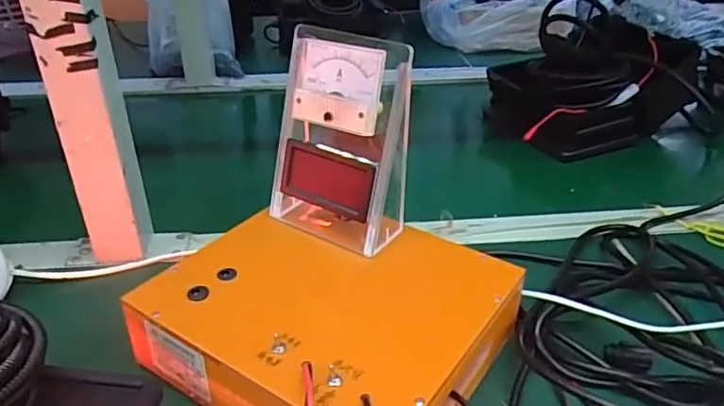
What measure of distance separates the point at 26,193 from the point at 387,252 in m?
0.534

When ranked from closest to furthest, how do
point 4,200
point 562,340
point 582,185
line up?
point 562,340 → point 4,200 → point 582,185

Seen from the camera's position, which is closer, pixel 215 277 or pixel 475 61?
pixel 215 277

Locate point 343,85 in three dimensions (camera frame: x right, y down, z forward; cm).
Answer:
(-1.2, -7.9, 38.7)

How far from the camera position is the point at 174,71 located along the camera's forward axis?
887mm

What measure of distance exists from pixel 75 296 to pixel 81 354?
0.073m

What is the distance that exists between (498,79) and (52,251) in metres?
0.553

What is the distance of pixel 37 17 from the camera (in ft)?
1.251

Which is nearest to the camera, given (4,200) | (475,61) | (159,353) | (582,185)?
(159,353)

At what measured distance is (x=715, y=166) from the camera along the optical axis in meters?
0.706

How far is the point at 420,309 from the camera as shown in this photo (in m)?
0.377

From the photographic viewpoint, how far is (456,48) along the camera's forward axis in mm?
1030

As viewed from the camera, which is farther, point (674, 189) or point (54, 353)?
point (674, 189)

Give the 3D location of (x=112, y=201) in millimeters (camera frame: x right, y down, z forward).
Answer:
(-196, -1, 456)

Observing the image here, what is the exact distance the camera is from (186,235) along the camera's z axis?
0.529 m

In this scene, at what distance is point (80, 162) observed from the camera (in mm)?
439

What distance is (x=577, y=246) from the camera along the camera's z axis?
512 millimetres

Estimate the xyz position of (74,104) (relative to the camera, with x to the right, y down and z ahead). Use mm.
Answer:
(-207, -71, 415)

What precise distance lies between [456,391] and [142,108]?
2.205 ft

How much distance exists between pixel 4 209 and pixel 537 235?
61.1 centimetres

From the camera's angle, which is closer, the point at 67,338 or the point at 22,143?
the point at 67,338

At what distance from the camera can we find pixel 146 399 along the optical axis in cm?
31.1

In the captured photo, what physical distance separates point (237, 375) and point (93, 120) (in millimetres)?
226
